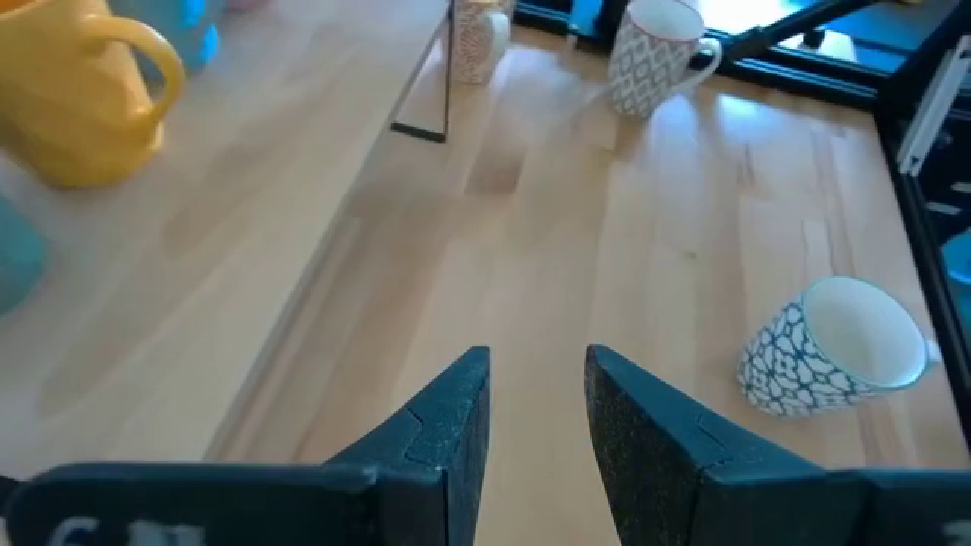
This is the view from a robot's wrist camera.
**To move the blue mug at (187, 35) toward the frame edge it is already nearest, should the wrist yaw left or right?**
right

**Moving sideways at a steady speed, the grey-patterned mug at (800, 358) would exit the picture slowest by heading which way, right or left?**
left

